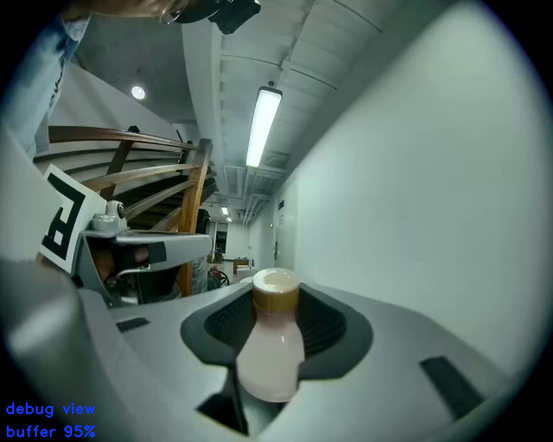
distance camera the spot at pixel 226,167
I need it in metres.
1.69
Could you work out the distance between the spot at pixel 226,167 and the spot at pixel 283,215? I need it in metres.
1.05
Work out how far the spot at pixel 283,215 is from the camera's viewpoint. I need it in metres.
1.71
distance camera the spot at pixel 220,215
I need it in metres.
3.19
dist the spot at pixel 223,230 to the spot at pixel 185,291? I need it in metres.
2.71
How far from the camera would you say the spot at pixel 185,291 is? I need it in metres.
0.90
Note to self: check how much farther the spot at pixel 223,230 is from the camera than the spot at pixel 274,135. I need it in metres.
2.15
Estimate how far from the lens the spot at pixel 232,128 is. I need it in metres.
1.23
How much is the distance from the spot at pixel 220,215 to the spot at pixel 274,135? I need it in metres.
2.51
